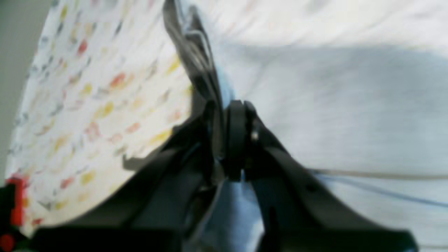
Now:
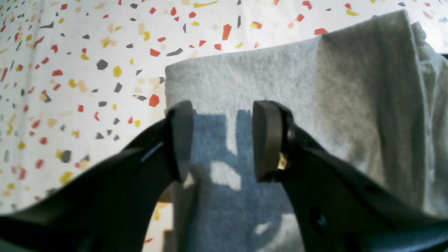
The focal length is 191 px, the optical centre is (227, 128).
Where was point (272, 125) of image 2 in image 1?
moved
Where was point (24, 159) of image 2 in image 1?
[183, 108]
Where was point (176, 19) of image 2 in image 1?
out of view
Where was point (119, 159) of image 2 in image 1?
on the gripper
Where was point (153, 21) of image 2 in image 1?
out of view
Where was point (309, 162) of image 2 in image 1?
on the gripper
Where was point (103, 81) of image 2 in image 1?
[291, 36]
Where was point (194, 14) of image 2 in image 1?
out of view
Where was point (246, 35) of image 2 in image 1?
out of view
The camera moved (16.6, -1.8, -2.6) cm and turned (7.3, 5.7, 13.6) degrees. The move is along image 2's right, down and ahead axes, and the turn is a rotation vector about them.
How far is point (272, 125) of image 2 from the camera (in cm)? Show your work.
Same point in image 1: it moved, so can't triangulate
Depth by eye ≈ 8.4 cm
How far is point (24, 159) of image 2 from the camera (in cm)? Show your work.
Same point in image 1: (183, 108)
Lens distortion: too large to triangulate
Depth by eye ≈ 20.8 cm
